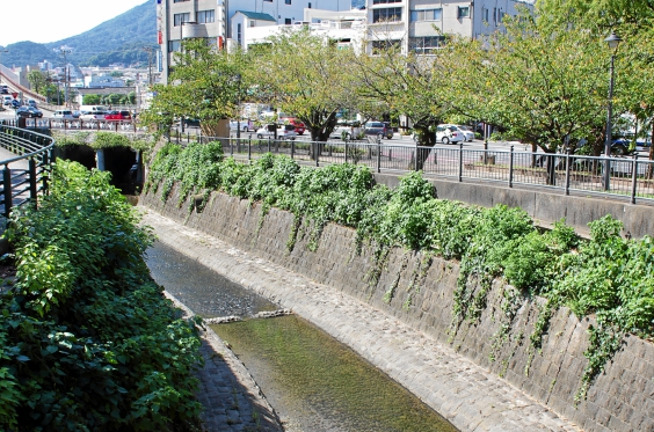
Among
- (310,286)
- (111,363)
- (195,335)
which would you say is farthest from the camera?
(310,286)

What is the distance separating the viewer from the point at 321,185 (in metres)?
21.5

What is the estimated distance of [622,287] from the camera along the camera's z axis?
35.2 feet

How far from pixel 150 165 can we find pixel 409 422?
29.4 m

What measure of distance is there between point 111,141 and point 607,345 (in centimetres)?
3852

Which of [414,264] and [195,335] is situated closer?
[195,335]

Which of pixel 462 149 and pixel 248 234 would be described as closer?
pixel 462 149

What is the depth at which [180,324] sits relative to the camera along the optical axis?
30.1 feet

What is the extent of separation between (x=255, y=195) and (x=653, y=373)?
16.9m

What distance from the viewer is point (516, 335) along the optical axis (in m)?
12.7

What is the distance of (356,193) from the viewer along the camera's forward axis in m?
19.8

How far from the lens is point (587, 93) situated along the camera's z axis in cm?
2077

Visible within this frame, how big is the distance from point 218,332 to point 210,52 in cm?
2735

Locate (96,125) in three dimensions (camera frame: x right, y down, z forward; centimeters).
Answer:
(-1842, -723, 5949)

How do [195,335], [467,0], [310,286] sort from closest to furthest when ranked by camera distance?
1. [195,335]
2. [310,286]
3. [467,0]

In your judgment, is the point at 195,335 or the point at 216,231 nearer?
the point at 195,335

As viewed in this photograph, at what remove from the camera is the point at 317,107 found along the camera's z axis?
110 ft

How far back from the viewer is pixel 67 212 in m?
10.6

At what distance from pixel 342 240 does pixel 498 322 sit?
23.0 ft

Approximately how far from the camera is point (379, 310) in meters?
17.1

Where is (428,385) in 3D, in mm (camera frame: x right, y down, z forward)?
(1809, 3019, 13015)

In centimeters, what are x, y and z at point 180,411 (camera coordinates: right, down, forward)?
(-161, 216, 808)

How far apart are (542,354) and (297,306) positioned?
7.74m
